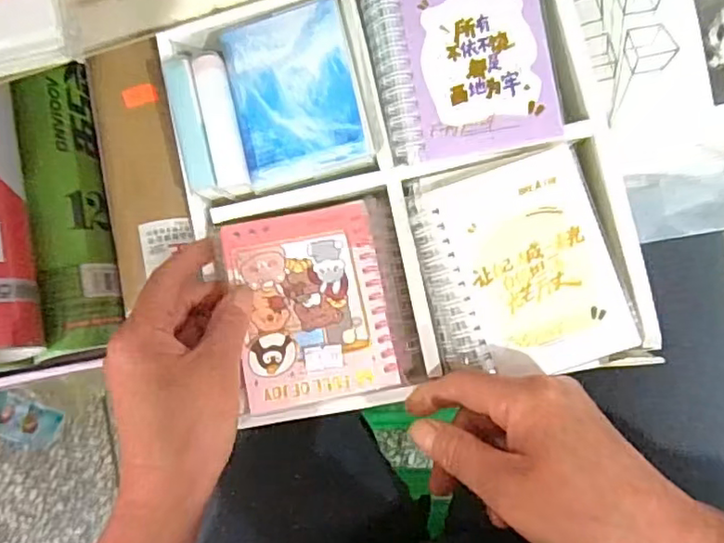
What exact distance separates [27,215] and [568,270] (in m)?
0.338

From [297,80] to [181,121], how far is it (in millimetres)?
74

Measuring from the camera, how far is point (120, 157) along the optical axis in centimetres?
39.7

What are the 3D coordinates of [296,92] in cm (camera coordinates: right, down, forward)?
(-4.0, -10.9, 36.4)

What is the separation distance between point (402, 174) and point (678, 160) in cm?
18.5

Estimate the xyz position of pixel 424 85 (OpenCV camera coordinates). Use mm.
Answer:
(36, -106, 348)

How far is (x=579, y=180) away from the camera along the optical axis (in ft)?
1.116

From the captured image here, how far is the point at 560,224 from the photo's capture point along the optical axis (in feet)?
1.109

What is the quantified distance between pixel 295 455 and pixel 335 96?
24.3 centimetres

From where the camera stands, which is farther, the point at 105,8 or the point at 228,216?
the point at 228,216

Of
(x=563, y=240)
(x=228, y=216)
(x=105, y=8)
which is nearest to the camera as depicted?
(x=105, y=8)

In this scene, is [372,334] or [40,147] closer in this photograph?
[372,334]

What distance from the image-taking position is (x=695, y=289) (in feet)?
1.277

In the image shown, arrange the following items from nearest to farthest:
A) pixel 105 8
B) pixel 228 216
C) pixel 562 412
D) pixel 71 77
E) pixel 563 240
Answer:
pixel 105 8
pixel 562 412
pixel 563 240
pixel 228 216
pixel 71 77

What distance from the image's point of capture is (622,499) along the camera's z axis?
0.258 meters

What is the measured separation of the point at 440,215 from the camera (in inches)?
13.46

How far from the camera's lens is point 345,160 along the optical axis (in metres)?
0.360

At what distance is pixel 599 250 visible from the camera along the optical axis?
337mm

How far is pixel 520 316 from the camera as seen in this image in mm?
338

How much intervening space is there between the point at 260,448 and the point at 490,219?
8.72 inches

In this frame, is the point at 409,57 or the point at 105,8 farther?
the point at 409,57

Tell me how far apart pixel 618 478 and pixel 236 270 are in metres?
0.222

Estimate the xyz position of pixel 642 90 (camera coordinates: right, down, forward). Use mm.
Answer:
(179, -116, 396)
